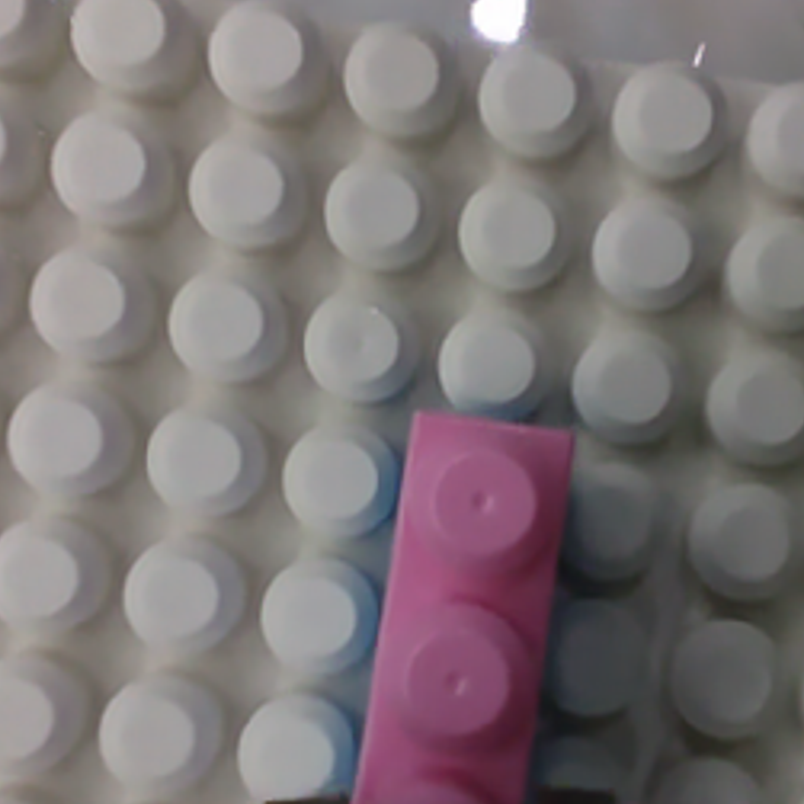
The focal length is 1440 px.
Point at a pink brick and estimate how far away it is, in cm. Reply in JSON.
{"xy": [488, 466], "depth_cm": 25.9}
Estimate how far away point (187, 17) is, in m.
0.341
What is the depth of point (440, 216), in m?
0.342
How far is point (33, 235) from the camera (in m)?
0.342
